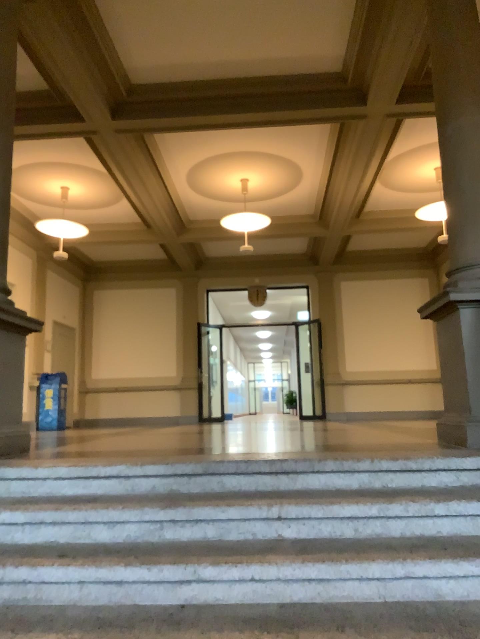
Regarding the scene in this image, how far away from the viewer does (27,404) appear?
356 centimetres

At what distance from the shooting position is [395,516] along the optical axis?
7.53 ft

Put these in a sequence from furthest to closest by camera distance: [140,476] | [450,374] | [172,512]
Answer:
[450,374], [140,476], [172,512]

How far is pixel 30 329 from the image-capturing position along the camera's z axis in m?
3.67

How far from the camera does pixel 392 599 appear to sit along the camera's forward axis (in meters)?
1.93

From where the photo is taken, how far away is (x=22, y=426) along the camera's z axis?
3.48 meters

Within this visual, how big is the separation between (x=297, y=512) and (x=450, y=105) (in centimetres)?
273

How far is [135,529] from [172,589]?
16.5 inches

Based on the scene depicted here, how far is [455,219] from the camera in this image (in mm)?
3322

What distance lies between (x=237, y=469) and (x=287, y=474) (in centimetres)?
25

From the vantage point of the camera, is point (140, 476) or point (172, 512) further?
point (140, 476)

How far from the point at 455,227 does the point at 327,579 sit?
2258 millimetres

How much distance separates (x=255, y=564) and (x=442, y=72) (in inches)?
128

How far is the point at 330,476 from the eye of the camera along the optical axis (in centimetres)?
257

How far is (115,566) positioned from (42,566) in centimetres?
28

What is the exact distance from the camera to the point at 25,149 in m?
4.33

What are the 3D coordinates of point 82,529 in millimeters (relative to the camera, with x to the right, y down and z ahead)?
(-689, 955, 2363)

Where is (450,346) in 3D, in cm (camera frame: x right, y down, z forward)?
(135, 22, 343)

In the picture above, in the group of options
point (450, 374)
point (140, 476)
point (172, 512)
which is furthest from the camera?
point (450, 374)

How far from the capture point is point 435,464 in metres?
2.62

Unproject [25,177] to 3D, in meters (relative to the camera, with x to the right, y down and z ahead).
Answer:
(-1.82, -1.15, 4.55)

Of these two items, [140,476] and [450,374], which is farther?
[450,374]
